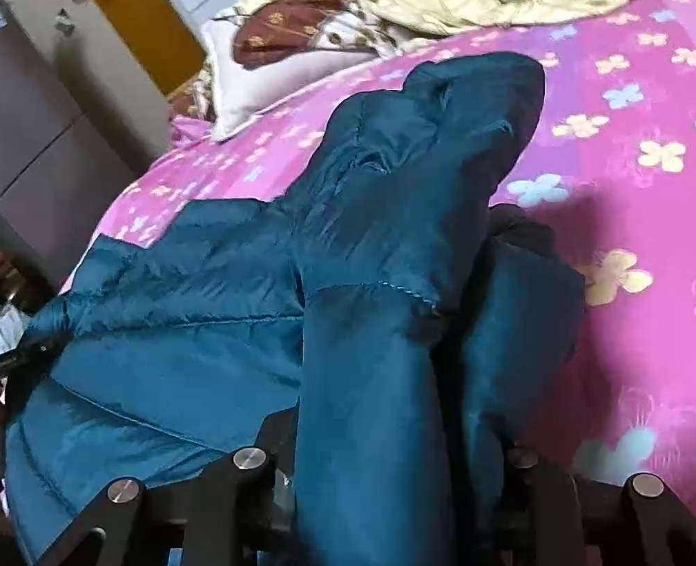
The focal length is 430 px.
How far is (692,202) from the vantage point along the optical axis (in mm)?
183

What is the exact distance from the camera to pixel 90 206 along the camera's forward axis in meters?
1.430

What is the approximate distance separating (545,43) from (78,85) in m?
2.062

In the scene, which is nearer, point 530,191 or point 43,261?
point 530,191

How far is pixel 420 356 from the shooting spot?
0.278ft

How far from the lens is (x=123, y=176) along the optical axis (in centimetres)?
155.6

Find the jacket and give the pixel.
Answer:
[206,303]

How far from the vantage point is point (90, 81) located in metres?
1.578

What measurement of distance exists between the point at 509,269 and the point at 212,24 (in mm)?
1112

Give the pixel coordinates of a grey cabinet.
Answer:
(6, 137)

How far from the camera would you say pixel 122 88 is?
5.107 ft

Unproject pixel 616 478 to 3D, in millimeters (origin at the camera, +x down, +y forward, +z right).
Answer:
(78, 129, 103)

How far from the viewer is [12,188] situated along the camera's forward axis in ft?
3.739

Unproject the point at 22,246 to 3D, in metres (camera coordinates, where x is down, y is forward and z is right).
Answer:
(-0.116, 1.194, -1.165)

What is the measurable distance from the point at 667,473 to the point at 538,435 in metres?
0.060

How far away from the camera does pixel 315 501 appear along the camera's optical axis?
0.237ft

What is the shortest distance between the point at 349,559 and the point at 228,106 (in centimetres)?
93.6

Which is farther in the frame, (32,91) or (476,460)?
(32,91)

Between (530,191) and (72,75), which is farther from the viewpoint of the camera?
(72,75)
